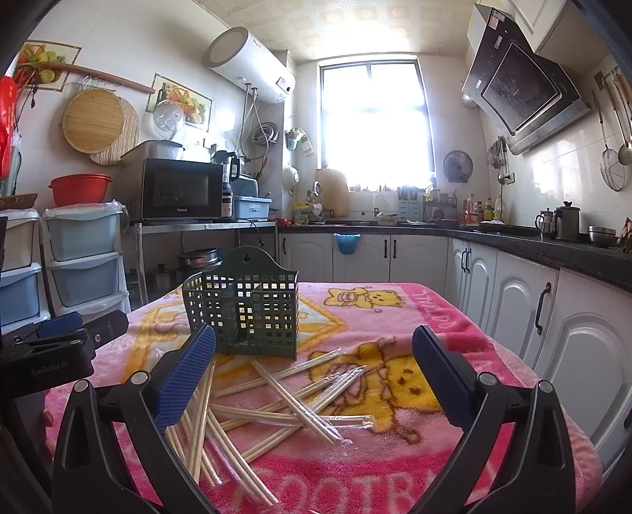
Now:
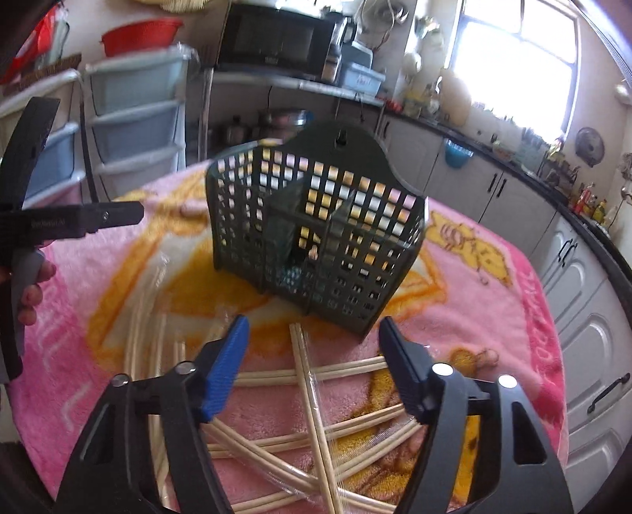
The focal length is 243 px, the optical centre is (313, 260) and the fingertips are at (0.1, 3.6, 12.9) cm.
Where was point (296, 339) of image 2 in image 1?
[257, 366]
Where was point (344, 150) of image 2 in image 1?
[249, 262]
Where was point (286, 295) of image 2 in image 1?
[243, 350]
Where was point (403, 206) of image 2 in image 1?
[289, 281]
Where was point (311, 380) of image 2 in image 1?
[273, 378]
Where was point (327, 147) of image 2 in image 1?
[239, 264]
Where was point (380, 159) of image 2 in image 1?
[270, 261]
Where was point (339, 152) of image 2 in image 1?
[247, 264]
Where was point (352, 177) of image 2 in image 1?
[258, 276]
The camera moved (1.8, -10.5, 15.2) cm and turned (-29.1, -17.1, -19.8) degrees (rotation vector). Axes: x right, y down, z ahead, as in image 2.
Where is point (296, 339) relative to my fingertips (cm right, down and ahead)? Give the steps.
In image 1: (257, 366)
Lens distortion: too large to triangulate
Depth ≈ 19.6 cm
Right of the camera ≈ -1.4 cm
Down from the camera ≈ 6.7 cm
Offset = (right, down, depth) - fingertips = (-1.4, 6.7, 19.6) - (0.1, 3.6, 12.9) = (-1.5, 3.1, 6.7) cm
Between the fingers? no
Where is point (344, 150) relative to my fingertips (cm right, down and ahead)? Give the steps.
In image 1: (249, 262)
Lens distortion: too large to triangulate
Depth ≈ 19.6 cm
Right of the camera ≈ 2.7 cm
Down from the camera ≈ -9.6 cm
Offset = (right, down, depth) - fingertips = (2.7, -9.6, 19.6) - (0.1, 3.6, 12.9) = (2.6, -13.2, 6.7) cm
Between the fingers? no
